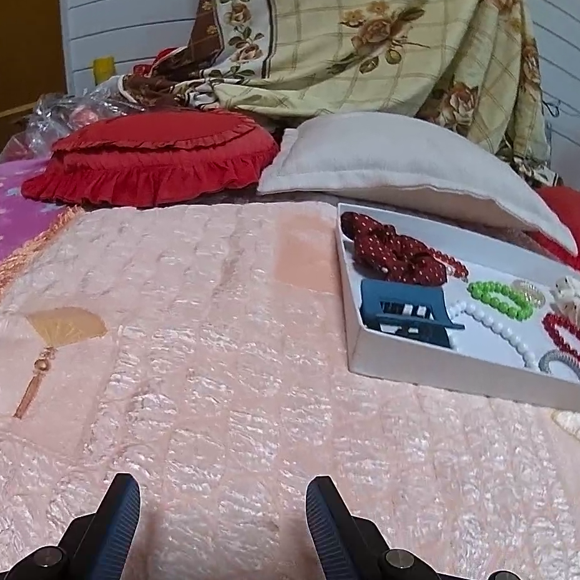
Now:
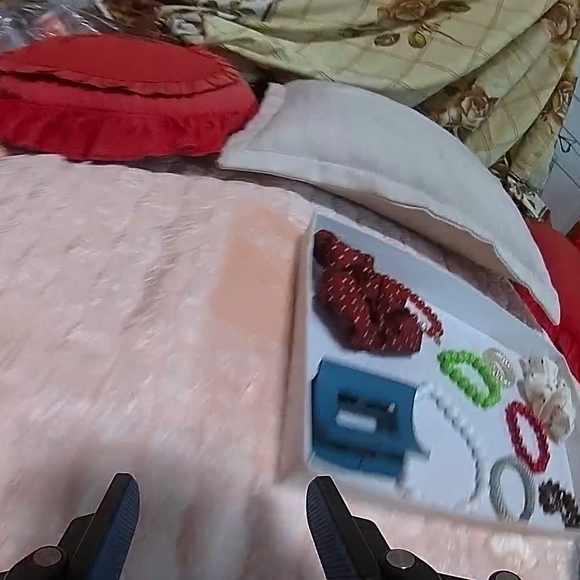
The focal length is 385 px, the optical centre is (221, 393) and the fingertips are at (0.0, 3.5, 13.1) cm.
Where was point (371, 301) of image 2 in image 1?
[397, 252]
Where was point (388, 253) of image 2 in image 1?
[406, 223]
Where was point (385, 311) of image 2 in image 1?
[409, 254]
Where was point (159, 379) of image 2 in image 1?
[244, 317]
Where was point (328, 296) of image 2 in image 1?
[360, 252]
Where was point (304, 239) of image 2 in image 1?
[337, 229]
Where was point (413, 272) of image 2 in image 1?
[432, 233]
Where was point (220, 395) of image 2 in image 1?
[293, 324]
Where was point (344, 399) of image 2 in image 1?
[386, 304]
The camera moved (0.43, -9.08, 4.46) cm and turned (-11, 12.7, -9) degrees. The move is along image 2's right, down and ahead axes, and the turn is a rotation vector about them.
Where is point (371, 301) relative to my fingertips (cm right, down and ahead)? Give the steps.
Same point in image 1: (397, 252)
Lens distortion: too large to triangulate
Estimated depth: about 23.9 cm
Right of the camera: about 10.1 cm
Down from the camera: about -6.2 cm
Offset = (right, down, depth) - fingertips = (10.1, -6.2, 23.9) - (0.0, 3.5, 13.1) = (10.1, -9.7, 10.8) cm
Is that point where the fingertips would close? no
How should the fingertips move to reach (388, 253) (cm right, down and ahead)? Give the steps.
Same point in image 1: (406, 223)
Lens distortion: too large to triangulate
Estimated depth: about 27.9 cm
Right of the camera: about 13.6 cm
Down from the camera: about -11.4 cm
Offset = (right, down, depth) - fingertips = (13.6, -11.4, 27.9) - (0.0, 3.5, 13.1) = (13.6, -14.9, 14.8) cm
Is that point where the fingertips would close? no
